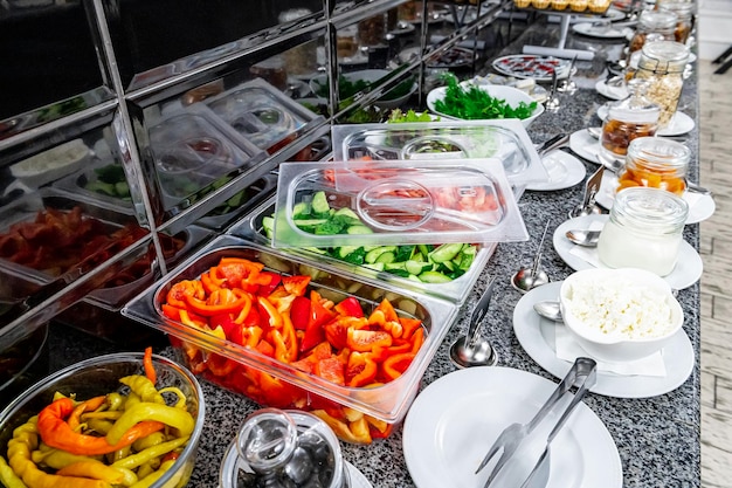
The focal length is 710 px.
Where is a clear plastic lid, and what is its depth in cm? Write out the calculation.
Location: (394, 204)
Edge pixels: (277, 204), (513, 201)
Size in pixels = √((513 - 277)² + (204 - 201)²) = 236 px
Physical size ≈ 28.7 cm
Depth = focal length · physical size / size in pixels = 710 · 28.7 / 236 = 86.3 cm
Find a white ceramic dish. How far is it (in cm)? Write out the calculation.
Location: (607, 382)
Edge pixels: (513, 323), (682, 384)
Size in pixels = √((682 - 513)² + (384 - 323)²) = 180 px
Physical size ≈ 19.4 cm
Depth = focal length · physical size / size in pixels = 710 · 19.4 / 180 = 76.5 cm
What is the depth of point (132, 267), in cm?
77.1
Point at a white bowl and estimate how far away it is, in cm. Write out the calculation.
Location: (608, 313)
Edge pixels: (559, 301), (682, 323)
Size in pixels = √((682 - 559)² + (323 - 301)²) = 125 px
Physical size ≈ 13.4 cm
Depth = focal length · physical size / size in pixels = 710 · 13.4 / 125 = 76.1 cm
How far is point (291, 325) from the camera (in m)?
0.753
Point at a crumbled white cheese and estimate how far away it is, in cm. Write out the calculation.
Location: (620, 308)
Edge pixels: (567, 297), (670, 318)
Size in pixels = √((670 - 567)² + (318 - 297)²) = 105 px
Physical size ≈ 11.3 cm
Depth = focal length · physical size / size in pixels = 710 · 11.3 / 105 = 76.4 cm
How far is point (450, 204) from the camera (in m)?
0.868
